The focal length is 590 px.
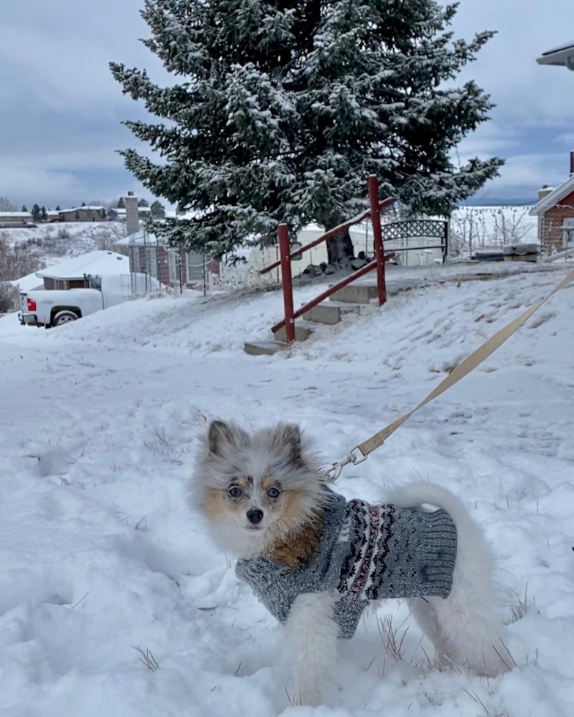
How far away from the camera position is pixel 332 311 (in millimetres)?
10820

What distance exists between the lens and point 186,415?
6188 millimetres

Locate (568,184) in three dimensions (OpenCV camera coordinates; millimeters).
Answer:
(13310, -8256, 27906)

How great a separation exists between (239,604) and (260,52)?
1482cm

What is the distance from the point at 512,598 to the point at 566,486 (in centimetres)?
123

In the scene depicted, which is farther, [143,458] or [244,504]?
[143,458]

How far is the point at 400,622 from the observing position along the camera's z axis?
308 cm

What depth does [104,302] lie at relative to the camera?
2492 centimetres

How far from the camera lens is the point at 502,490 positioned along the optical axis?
3.98m

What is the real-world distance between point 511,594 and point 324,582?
3.79 ft

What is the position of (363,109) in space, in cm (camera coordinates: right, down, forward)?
(175, -571, 1352)

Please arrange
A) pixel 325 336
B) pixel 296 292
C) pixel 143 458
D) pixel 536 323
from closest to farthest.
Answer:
pixel 143 458 < pixel 536 323 < pixel 325 336 < pixel 296 292

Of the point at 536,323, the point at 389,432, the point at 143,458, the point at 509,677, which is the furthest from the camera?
the point at 536,323

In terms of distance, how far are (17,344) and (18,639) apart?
1493 cm

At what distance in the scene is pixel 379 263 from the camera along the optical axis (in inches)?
420

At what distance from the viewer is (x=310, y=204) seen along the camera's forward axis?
1302 cm

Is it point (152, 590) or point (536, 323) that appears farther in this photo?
point (536, 323)

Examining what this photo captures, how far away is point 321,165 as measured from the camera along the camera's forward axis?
13.6 metres

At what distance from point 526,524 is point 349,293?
8.51 m

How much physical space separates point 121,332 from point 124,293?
1209 cm

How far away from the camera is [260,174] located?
13.7 meters

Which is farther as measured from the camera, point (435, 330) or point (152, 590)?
point (435, 330)

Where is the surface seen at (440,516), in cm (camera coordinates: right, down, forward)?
(65, 67, 250)
